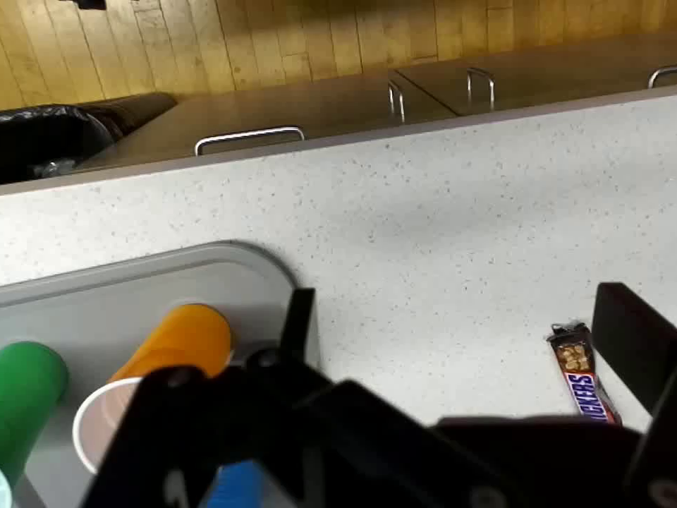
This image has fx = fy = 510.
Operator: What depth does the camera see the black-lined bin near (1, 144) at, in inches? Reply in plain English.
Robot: Along the camera's viewing axis, the black-lined bin near (1, 144) is 28.8 inches out.
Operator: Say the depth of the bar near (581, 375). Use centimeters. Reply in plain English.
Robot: The bar near (581, 375) lies at roughly 43.8 centimeters from the camera.
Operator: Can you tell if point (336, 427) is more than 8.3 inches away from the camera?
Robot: no
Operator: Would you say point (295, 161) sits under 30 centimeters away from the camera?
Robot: no
